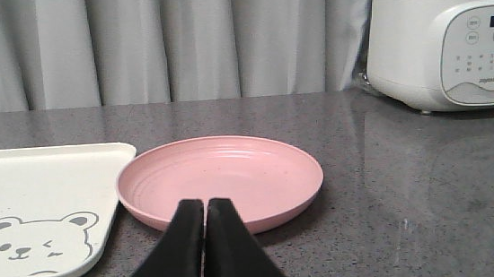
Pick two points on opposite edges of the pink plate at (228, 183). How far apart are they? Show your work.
Physical span ≈ 18.9 cm
Endpoints: (119, 179), (320, 187)
Span in pixels = √((320 − 119)² + (187 − 179)²) = 201 px
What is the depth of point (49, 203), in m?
0.439
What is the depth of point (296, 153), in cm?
46.8
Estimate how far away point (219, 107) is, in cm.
75.8
